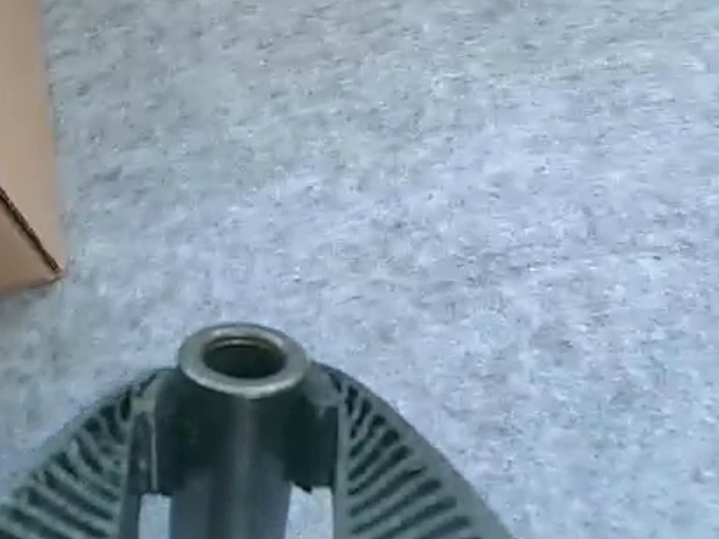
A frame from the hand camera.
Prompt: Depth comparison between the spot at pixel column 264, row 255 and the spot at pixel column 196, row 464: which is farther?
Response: spot at pixel column 264, row 255

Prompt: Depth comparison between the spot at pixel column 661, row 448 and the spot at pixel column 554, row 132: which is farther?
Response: spot at pixel column 554, row 132

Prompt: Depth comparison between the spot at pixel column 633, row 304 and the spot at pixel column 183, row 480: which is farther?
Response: spot at pixel column 633, row 304

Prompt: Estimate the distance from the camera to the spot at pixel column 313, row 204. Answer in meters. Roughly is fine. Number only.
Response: 0.24

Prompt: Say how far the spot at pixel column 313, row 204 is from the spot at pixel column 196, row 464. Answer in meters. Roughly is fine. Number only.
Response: 0.13

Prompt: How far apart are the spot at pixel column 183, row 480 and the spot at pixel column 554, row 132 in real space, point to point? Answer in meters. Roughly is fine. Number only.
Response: 0.17

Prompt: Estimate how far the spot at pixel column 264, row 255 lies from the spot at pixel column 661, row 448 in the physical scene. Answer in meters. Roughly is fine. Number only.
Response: 0.12

